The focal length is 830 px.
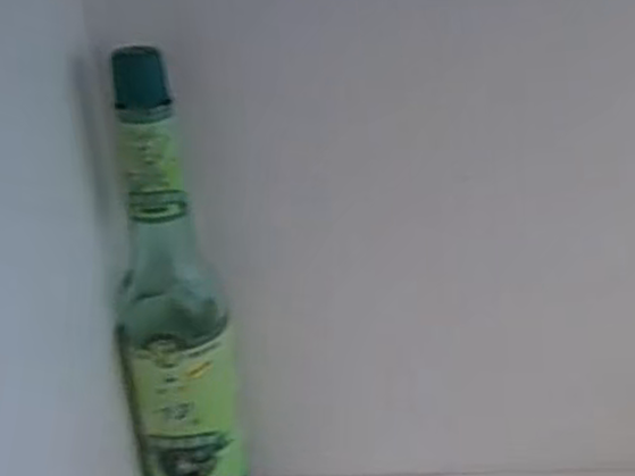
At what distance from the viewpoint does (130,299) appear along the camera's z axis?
0.386m

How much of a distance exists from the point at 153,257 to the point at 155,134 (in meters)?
0.059

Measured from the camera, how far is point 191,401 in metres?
0.393

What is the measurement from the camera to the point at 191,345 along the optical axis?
38.3cm

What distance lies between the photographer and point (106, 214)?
0.390 m

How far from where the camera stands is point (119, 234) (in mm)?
395

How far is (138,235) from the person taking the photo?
1.258 feet

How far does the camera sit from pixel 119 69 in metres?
0.348

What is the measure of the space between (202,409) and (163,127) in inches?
5.22

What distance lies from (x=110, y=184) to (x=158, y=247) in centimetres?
3.8

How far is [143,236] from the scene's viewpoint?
38.1 centimetres

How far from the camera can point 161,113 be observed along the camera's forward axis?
356 mm

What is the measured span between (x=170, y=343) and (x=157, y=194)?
0.069 metres

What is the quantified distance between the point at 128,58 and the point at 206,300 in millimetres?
111

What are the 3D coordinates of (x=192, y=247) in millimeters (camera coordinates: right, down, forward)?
(-56, 4, 383)

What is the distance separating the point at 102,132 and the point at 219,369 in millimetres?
120

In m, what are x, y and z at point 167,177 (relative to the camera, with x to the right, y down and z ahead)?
(-0.063, -0.025, 0.360)

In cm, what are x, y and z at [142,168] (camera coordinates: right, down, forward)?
(-7.3, -2.9, 35.6)
